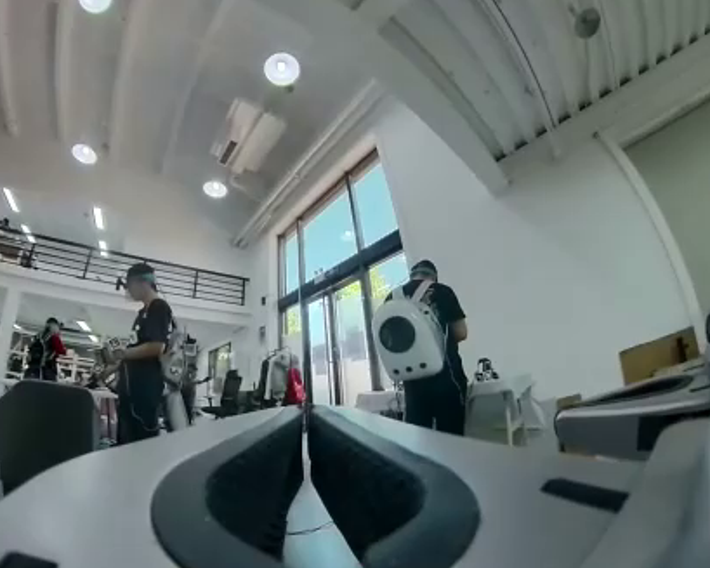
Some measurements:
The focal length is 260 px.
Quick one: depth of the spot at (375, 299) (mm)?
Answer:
3673 mm
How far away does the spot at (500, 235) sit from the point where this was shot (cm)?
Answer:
229.2 cm
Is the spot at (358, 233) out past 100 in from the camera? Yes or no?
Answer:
yes
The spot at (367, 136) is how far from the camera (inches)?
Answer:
150.6 in
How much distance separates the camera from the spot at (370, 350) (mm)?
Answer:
3564 mm
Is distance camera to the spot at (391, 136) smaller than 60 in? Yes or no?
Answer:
no
